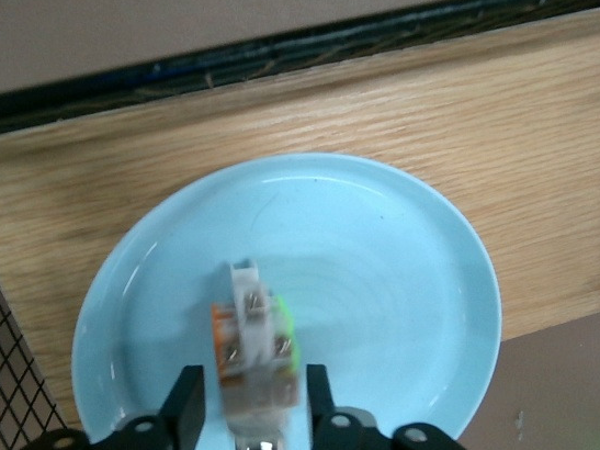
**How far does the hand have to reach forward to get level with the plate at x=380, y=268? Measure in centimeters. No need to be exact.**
3

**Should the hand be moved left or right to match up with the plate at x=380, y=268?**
right

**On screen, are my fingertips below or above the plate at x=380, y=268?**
below

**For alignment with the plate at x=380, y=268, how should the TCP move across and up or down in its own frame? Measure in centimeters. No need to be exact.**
right 5 and up 4

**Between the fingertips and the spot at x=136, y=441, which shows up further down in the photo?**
the spot at x=136, y=441

